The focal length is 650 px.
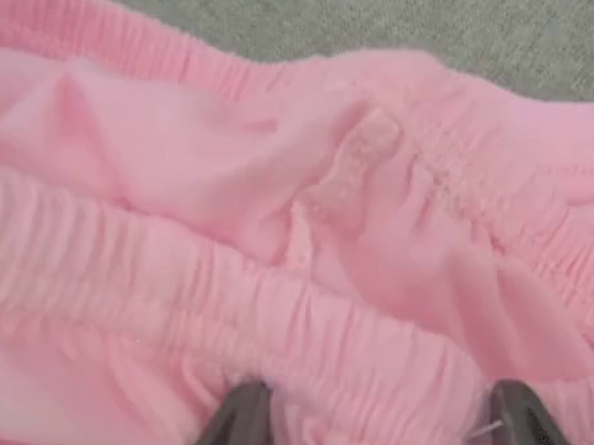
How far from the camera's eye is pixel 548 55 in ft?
0.524

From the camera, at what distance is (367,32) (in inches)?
6.40

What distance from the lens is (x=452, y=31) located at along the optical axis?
0.534 ft

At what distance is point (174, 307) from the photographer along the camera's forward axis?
104mm
